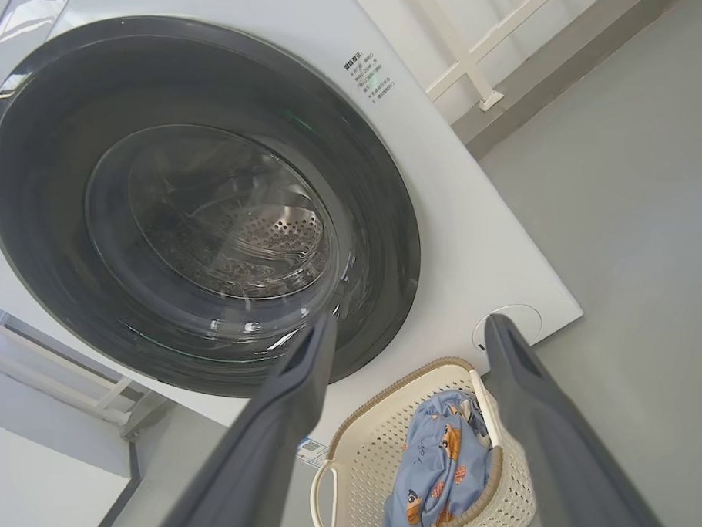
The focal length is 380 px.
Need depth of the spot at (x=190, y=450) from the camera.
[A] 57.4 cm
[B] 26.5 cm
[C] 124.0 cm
C
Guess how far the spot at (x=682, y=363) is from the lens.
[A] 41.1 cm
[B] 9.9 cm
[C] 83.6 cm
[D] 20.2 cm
A
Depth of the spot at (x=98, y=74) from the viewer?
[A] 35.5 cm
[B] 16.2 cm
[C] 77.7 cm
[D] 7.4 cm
A
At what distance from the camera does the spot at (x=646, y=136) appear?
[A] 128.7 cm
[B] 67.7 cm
B
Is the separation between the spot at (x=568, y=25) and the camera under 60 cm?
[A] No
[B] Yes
A
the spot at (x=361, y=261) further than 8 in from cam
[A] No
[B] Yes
B
